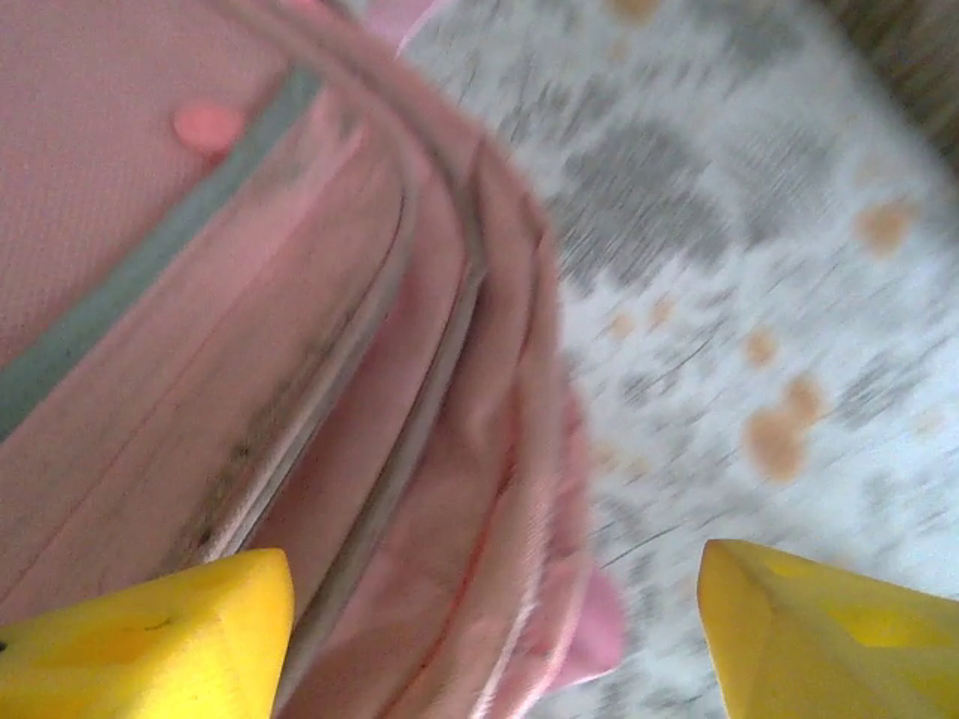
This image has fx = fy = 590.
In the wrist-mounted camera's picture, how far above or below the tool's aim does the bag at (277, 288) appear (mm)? Up: 25 millimeters
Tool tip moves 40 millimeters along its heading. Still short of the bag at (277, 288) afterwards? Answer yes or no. Yes
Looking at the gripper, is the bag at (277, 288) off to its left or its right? Left
